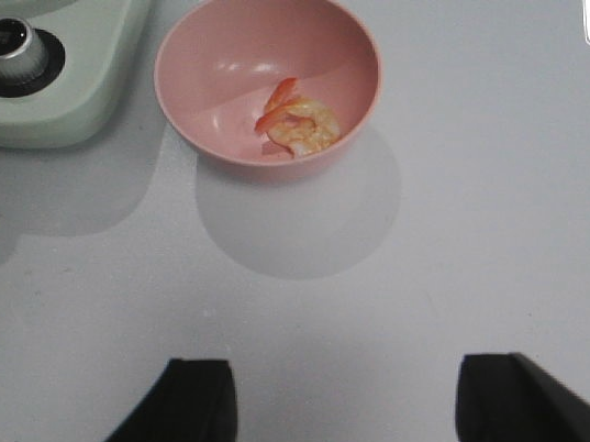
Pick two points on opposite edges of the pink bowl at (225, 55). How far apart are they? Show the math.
Real size ≈ 12.8 cm
Edge pixels: (155, 89), (378, 89)
Size in pixels = 378 − 155 = 223 px
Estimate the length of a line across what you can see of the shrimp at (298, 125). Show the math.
Real size ≈ 3.7 cm
Edge pixels: (285, 146), (315, 100)
Size in pixels = √((315 − 285)² + (146 − 100)²) = 55 px
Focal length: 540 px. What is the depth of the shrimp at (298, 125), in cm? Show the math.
Depth = focal length × real size / size in pixels = 540 × 3.7 / 55 = 36.3 cm
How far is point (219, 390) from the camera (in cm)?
9.7
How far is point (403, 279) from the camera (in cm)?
33.7
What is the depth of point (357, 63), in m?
0.345
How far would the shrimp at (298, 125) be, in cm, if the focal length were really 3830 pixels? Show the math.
Depth = focal length × real size / size in pixels = 3830 × 3.7 / 55 = 257.7 cm
